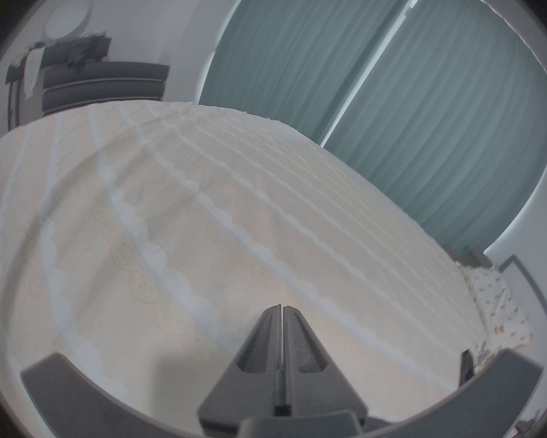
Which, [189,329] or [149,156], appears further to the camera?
[149,156]

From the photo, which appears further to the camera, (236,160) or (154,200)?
(236,160)

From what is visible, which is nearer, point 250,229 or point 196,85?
point 250,229

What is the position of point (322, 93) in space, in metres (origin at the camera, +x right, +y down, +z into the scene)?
(0.375, -0.993, 1.055)

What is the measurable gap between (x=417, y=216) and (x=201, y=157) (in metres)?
1.526

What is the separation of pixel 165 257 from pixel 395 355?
0.824ft

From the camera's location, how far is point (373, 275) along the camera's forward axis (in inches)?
8.10

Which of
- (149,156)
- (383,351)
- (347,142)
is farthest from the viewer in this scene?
(347,142)

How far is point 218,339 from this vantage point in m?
0.086

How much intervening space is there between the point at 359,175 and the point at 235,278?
3.091ft

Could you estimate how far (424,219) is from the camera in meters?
1.021

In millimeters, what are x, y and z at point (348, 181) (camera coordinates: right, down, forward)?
(281, -143, 565)

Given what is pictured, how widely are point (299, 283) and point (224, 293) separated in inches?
2.81

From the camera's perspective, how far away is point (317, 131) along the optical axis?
3.962ft

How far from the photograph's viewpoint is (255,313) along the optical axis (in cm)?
10.9

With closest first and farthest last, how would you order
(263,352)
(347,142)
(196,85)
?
1. (263,352)
2. (347,142)
3. (196,85)

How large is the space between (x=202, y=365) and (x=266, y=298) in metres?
0.067

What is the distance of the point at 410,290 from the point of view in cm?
22.3

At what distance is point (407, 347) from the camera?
129mm

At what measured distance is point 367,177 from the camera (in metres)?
1.158

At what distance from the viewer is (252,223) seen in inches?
7.02

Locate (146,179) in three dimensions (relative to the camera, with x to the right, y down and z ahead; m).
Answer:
(-0.142, -0.044, 0.153)

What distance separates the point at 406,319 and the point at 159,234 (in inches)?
12.60
